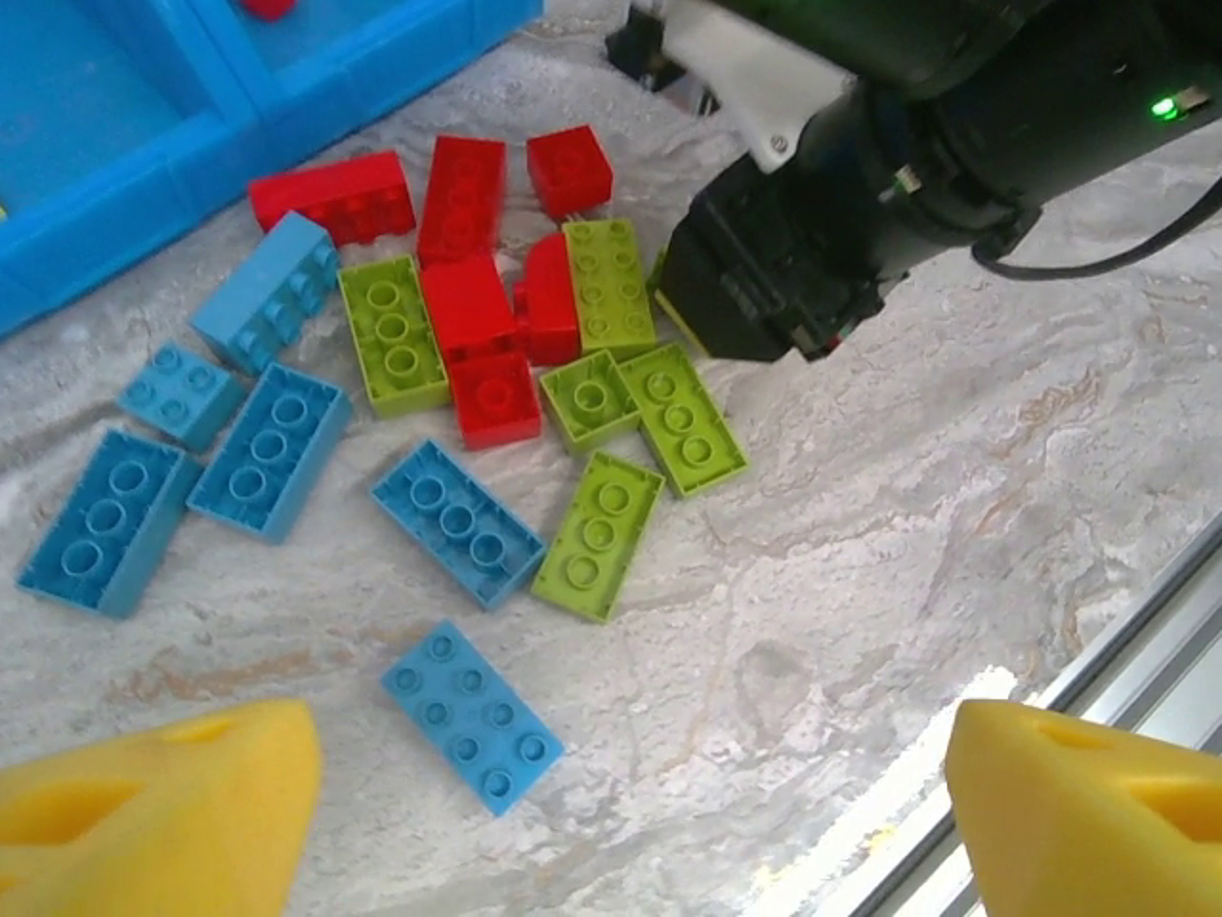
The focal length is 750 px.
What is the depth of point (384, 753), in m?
0.271
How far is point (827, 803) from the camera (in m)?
0.280
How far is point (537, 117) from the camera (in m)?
0.379
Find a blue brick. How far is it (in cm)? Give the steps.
Position in the image: (470, 715)
Edges: (411, 652), (532, 784)
Size in pixels = √((532 − 411)² + (784 − 652)²) = 179 px
Real size ≈ 6.2 cm
Distance from the camera = focal length × real size ÷ size in pixels = 750 × 6.2 ÷ 179 = 26.0 cm
